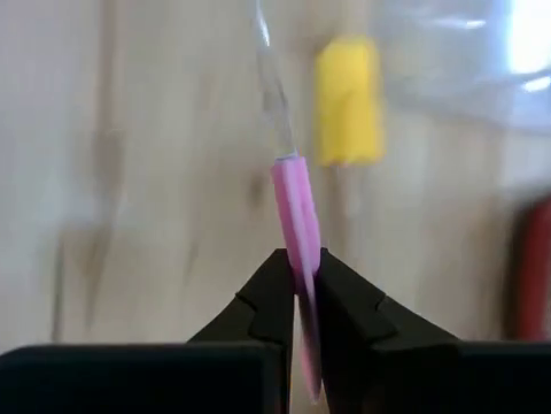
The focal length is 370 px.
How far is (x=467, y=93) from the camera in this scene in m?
0.218

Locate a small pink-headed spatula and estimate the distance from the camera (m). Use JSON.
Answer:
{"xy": [295, 207], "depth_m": 0.094}

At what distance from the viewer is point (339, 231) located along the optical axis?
0.650 ft

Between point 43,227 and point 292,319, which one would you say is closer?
point 292,319

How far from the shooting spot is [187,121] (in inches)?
6.85

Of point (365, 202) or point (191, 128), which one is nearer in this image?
point (191, 128)

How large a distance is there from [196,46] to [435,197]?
15.1 cm

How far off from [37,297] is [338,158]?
0.498 feet

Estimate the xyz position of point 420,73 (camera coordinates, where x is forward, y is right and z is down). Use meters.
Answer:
(0.209, 0.081, -0.075)

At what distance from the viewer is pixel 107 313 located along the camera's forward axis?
0.550 ft

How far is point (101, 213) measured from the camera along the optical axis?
0.537ft

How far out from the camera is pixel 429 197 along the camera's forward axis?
8.39 inches

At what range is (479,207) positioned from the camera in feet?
0.727

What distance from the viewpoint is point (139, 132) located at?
0.168 metres

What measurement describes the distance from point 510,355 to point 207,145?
0.520ft

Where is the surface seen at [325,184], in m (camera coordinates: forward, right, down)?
(0.195, 0.026, -0.012)

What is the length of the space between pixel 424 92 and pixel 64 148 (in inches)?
7.30

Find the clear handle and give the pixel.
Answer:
(269, 79)

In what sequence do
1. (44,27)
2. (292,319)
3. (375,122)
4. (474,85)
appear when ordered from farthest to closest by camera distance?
(474,85)
(375,122)
(44,27)
(292,319)
